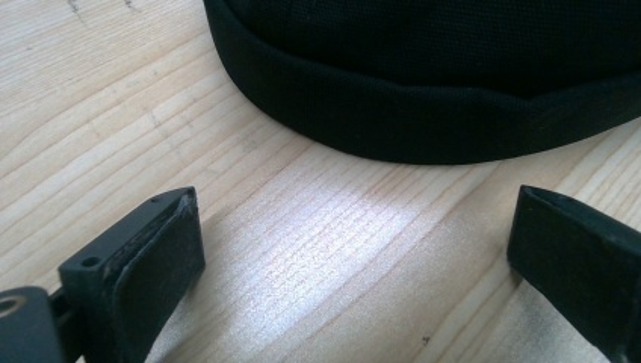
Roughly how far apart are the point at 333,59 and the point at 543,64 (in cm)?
5.2

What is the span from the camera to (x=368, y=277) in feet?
0.314

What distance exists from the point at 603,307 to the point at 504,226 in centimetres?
4.1

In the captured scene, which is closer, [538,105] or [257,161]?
[538,105]

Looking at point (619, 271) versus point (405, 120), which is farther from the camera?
point (405, 120)

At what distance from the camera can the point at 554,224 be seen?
0.237 ft

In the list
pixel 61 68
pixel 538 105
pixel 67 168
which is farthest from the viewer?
pixel 61 68

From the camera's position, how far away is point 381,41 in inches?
3.19

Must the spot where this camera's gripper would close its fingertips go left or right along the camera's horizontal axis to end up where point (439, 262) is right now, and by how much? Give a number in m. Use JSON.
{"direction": "right", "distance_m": 0.026}

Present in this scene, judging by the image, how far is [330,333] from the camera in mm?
89

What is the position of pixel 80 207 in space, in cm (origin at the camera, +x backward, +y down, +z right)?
(-10.7, 0.9, -7.9)

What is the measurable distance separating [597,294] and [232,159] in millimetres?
103

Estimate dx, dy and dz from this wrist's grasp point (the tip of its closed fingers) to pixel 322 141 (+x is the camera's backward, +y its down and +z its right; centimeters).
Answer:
(-0.1, -2.2, -0.9)

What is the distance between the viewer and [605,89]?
0.090 meters

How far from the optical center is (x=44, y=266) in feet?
0.324

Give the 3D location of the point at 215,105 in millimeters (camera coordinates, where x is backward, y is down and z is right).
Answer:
(-125, -29, -40)

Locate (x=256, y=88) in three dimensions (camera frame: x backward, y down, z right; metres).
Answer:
(-0.114, -0.032, -0.022)

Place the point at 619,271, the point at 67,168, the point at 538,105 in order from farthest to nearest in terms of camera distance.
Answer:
the point at 67,168
the point at 538,105
the point at 619,271

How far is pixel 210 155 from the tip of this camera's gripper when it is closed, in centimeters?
5.1

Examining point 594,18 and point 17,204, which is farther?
point 17,204

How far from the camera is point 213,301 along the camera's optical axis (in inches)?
3.69

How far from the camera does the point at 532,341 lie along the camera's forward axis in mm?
88

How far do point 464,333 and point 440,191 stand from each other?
0.043m

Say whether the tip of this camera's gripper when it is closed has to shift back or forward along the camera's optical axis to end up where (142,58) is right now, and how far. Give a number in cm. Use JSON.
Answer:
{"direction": "forward", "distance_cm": 2.4}

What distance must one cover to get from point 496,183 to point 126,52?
155 mm

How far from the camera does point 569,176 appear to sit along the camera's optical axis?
0.109 meters
